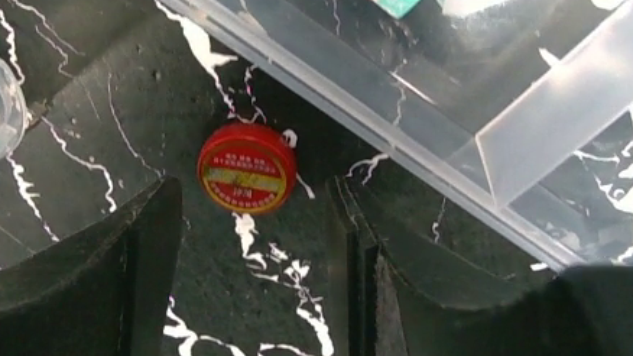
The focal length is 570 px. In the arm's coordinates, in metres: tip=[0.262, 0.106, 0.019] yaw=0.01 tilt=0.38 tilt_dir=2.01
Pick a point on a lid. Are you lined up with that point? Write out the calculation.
Lid: at (247, 171)
Where the gripper would land: (252, 185)
Offset right in the image ≈ -0.001 m
Offset up in the image ≈ 0.004 m
Image right, in the arm's axes = (cos(yaw), sin(yaw)) = (cos(0.01), sin(0.01)) = (1.000, 0.010)
Image up, in the arm's axes = (-sin(yaw), cos(yaw)) = (-0.010, 1.000)
Move = offset right * image right + offset up * image up = -0.001 * (1.000, 0.010) + 0.004 * (-0.010, 1.000) = (-0.001, 0.004) m
Goal = tip + move = (0.262, 0.106) + (-0.001, 0.004) = (0.261, 0.110) m
Distance to move = sqrt((-0.001)^2 + 0.004^2) = 0.004 m
Lined up (within 0.02 m)? 0.004 < 0.02, so yes
